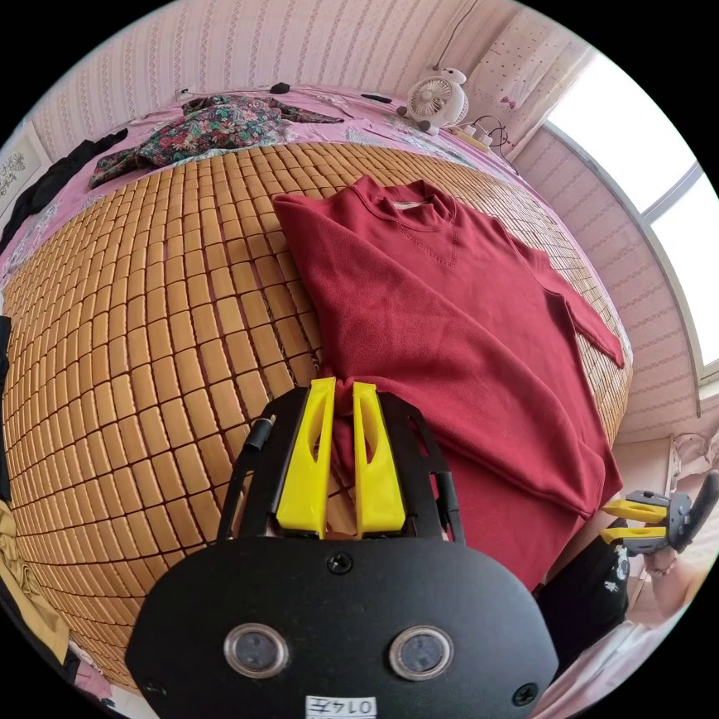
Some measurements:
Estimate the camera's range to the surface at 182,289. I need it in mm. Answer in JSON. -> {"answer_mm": 195}
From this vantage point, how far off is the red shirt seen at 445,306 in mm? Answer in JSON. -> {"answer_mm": 239}
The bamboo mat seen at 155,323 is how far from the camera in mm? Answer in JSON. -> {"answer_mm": 175}
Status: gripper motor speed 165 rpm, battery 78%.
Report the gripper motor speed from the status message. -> The gripper motor speed is 165 rpm.
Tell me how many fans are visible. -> There is one fan visible.
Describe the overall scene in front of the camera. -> A red long-sleeved top is spread out on a mat of tan tiles covering what looks like a bed, with a gripper with yellow fingers reaching toward it. Other clothes lie around the edges, including a floral garment and some dark items. A small white fan stands near the far edge, and there is a bright window on the right.
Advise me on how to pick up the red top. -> Pinch the fabric gently and lift slowly.
